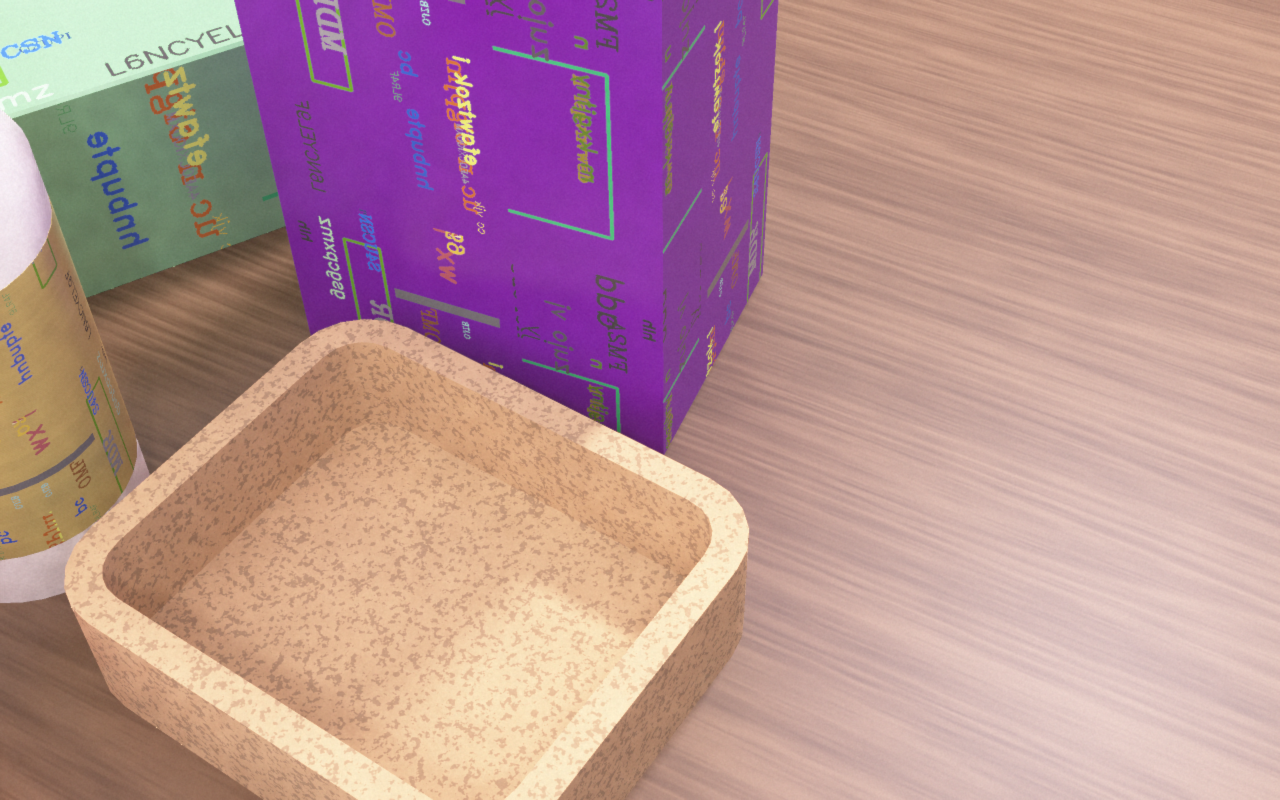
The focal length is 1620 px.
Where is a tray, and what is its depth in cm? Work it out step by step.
Location: (413, 585)
Edges: (153, 472), (673, 732)
Size in the image = √((673 - 153)² + (732 - 472)²) = 581 px
Physical size ≈ 11.9 cm
Distance = focal length × physical size / size in the image = 1620 × 11.9 / 581 = 33.2 cm
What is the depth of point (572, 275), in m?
0.342
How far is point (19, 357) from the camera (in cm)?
30.5
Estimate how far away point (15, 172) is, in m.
0.292
